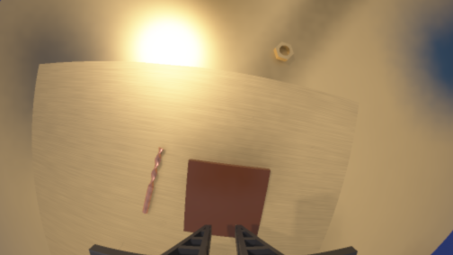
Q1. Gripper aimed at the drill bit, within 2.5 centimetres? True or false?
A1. false

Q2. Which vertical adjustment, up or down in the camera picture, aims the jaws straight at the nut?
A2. up

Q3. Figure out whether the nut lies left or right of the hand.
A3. right

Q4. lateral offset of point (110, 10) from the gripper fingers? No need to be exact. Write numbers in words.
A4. eleven centimetres to the left

